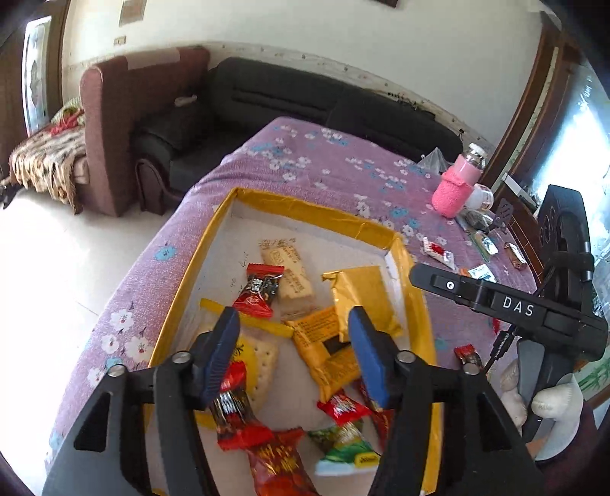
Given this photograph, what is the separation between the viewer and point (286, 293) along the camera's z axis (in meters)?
0.220

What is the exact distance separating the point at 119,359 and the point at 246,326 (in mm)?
116

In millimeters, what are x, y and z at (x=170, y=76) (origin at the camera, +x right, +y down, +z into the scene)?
(-693, -980, 911)

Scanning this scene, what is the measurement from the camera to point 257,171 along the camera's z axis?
1.154 feet

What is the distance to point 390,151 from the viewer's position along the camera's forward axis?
1.328 metres

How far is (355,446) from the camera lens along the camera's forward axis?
0.119m

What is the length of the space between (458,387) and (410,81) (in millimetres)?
1821

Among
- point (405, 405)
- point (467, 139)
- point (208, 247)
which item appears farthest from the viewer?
point (467, 139)

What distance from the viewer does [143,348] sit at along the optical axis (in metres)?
0.150

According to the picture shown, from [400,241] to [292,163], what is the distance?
9.78 inches

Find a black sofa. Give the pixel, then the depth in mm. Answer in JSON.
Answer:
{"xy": [305, 99], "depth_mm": 1222}

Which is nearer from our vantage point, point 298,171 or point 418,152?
point 298,171

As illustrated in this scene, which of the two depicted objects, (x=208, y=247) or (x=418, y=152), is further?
(x=418, y=152)

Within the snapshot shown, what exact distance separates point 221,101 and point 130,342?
149.4 centimetres

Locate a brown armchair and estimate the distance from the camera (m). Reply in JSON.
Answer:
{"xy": [114, 126], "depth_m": 0.754}

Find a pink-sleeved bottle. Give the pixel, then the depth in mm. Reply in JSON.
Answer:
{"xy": [454, 191], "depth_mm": 420}

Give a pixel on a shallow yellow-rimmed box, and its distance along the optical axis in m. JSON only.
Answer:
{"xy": [305, 208], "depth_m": 0.279}

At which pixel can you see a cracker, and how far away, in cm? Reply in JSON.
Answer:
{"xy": [259, 359], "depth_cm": 16.4}

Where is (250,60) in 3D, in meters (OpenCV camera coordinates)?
(-0.282, -1.252, 1.152)

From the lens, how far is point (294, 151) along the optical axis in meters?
0.460

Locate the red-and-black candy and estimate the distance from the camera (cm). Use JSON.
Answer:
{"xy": [259, 292], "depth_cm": 20.5}

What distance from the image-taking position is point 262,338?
178 mm

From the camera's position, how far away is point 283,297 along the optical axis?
217mm
